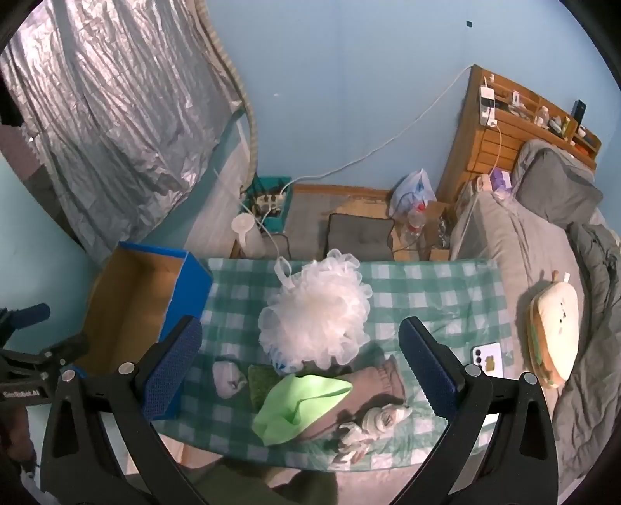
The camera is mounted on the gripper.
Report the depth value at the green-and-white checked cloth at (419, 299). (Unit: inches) About 16.0 in
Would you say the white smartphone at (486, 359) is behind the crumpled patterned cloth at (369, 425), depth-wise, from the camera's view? Yep
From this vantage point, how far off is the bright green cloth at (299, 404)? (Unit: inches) About 11.1 in
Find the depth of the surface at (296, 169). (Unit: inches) About 55.8 in
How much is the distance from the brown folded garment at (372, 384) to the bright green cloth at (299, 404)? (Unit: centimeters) About 10.4 cm
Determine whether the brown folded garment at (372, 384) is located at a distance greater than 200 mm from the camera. Yep
